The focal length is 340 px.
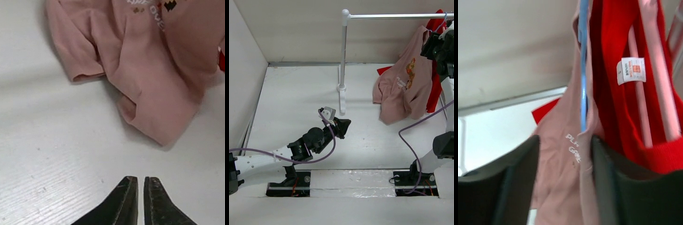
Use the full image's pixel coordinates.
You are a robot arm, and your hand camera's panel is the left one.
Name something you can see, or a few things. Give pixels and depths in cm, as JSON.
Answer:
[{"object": "shirt", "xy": [163, 111], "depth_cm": 45.0}, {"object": "table", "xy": [4, 20], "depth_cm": 51.7}]

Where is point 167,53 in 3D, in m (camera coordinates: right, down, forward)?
(0.088, -0.093, 0.543)

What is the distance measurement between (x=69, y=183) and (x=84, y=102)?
126mm

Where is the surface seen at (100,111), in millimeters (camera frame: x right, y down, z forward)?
(-15, -1, 467)

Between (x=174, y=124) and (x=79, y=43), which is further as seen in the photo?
(x=79, y=43)

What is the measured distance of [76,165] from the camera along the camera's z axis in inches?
15.79

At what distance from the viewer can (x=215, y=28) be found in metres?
0.481

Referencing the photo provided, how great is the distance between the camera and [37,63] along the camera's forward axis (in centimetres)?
48.5

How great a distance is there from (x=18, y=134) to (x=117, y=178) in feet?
0.415

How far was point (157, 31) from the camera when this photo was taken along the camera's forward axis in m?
0.556

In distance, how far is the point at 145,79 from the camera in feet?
1.512

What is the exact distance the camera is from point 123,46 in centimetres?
49.7

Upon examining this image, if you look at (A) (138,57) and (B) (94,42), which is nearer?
(A) (138,57)

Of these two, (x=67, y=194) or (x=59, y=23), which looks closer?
(x=67, y=194)

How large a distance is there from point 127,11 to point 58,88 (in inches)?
7.45

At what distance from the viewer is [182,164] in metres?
0.452

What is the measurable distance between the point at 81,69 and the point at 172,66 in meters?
0.143

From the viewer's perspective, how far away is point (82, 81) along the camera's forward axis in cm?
49.1
